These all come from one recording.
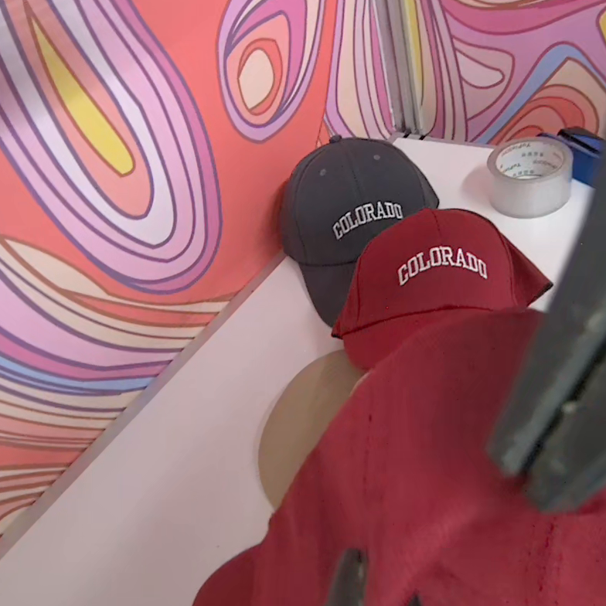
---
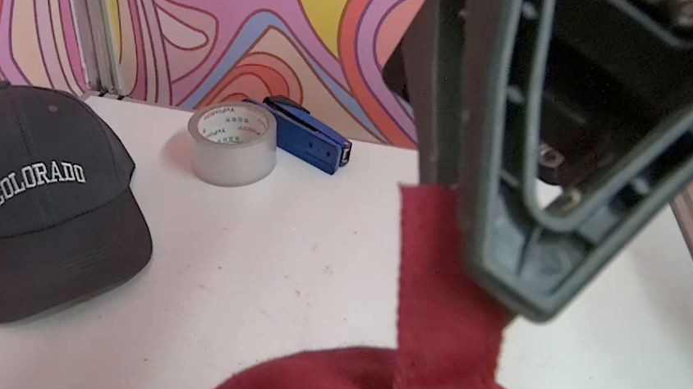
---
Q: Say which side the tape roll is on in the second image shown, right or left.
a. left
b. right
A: a.
